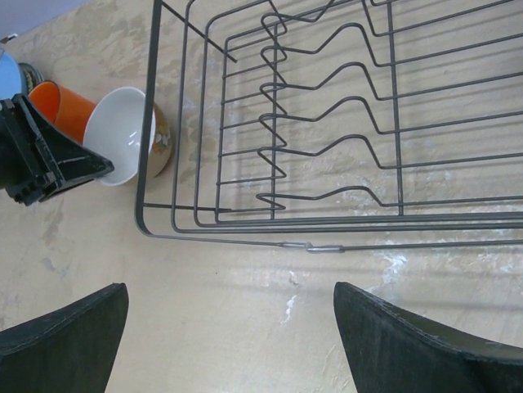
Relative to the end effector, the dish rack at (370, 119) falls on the right.
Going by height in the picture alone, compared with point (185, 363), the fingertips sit higher.
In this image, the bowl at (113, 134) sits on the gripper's left.
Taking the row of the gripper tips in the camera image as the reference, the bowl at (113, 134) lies above it.
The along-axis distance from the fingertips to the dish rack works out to 0.200 metres.
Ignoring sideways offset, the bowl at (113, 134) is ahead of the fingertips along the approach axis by 0.307 metres.
